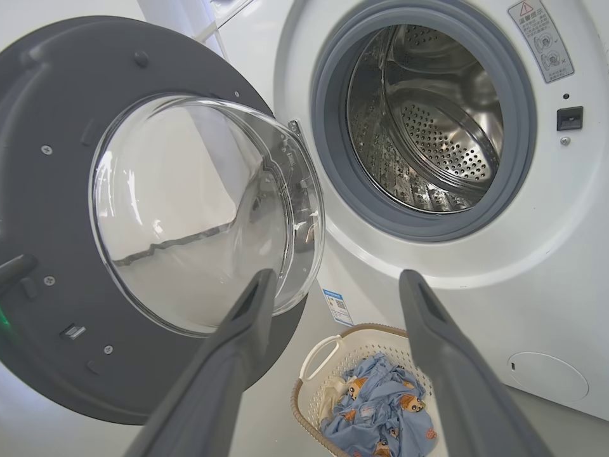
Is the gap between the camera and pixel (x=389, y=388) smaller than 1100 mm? Yep
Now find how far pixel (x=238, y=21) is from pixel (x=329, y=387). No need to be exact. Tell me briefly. roughly 605 mm
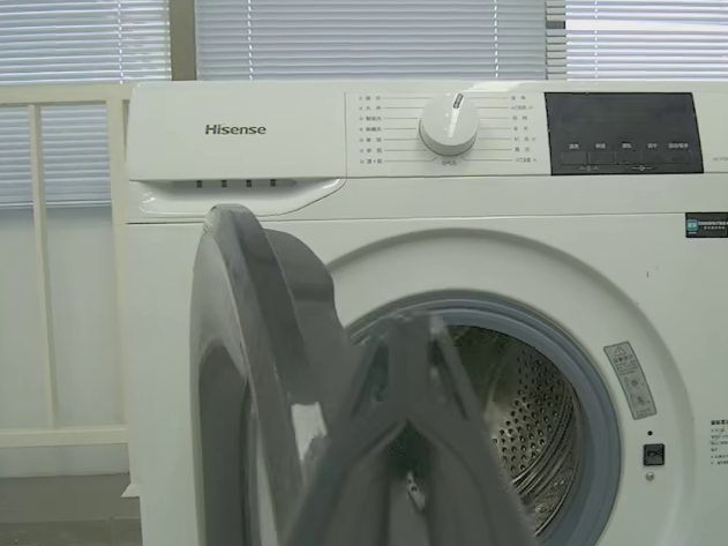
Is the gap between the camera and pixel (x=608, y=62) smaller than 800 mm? Nope
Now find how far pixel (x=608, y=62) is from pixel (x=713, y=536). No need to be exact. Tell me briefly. roughly 1050 mm
